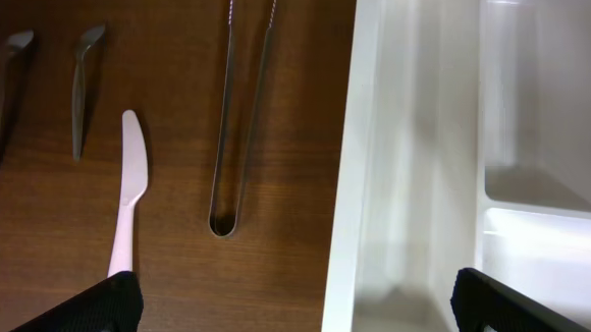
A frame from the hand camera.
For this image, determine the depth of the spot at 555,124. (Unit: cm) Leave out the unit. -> 25.7
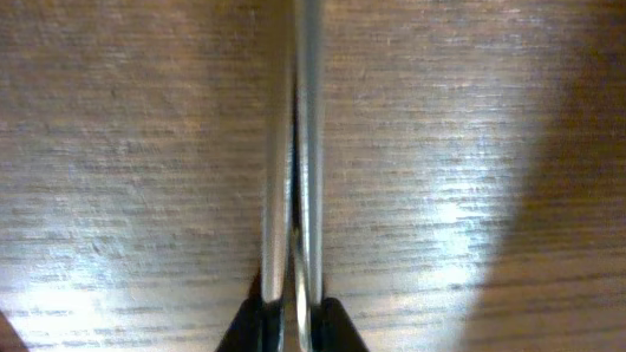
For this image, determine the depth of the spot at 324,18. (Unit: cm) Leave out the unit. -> 7.0
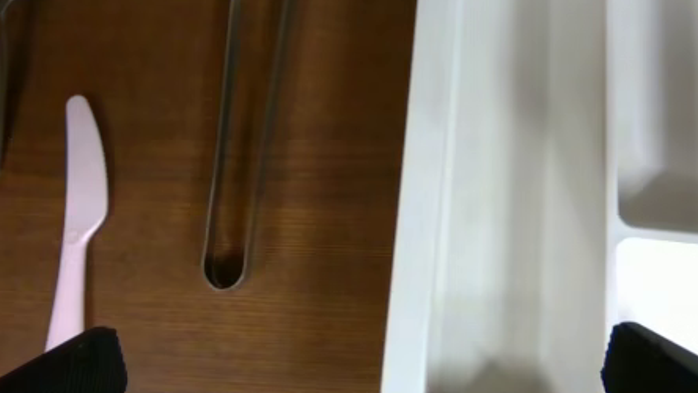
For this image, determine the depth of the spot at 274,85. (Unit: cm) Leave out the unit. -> 28.7
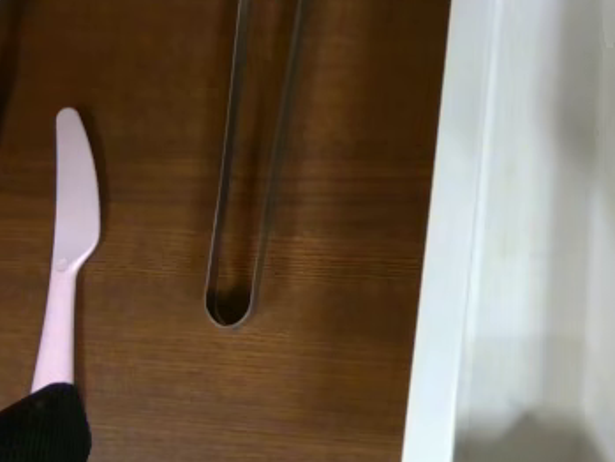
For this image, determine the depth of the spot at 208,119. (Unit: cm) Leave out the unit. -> 28.9
